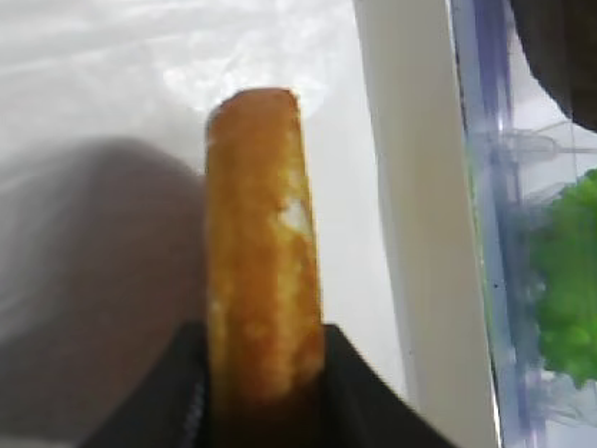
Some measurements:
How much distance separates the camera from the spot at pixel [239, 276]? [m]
0.099
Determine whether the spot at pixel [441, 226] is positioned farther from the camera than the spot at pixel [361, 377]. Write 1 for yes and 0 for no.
1
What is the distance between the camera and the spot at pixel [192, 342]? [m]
0.107
